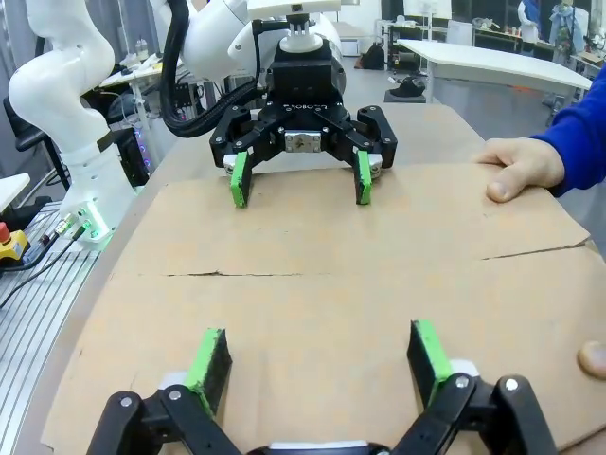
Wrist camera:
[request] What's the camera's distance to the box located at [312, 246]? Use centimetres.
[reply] Somewhere near 21.6 centimetres.
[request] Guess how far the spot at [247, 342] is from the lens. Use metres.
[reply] Its depth is about 0.150 metres.
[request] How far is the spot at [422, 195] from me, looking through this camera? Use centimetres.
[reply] About 25.4 centimetres from the camera.
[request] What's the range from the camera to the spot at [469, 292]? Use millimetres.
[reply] Estimated at 165 millimetres.
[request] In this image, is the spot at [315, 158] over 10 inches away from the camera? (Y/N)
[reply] Y
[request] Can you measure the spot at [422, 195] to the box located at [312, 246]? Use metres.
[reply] I'd say 0.102 metres.
